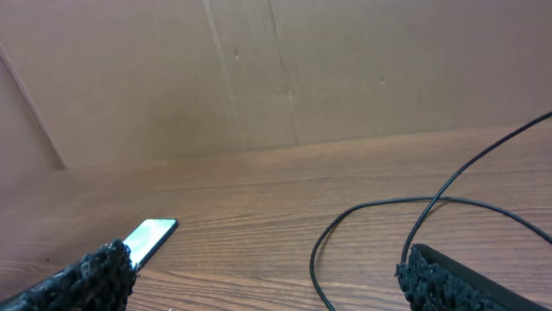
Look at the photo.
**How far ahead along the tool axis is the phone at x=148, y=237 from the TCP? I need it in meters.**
0.277 m

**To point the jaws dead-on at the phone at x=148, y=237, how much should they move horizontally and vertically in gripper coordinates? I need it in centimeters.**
20.1 cm to the left; 23.4 cm down

